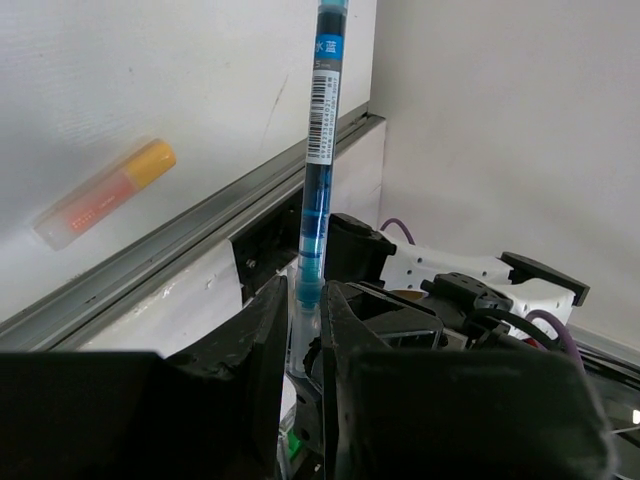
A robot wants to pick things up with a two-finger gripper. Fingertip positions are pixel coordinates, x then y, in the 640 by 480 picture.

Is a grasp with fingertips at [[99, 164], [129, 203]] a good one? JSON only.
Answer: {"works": true}

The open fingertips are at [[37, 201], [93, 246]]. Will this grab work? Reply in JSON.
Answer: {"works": false, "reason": "slips"}

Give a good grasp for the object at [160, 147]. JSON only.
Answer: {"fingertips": [[95, 152], [132, 212]]}

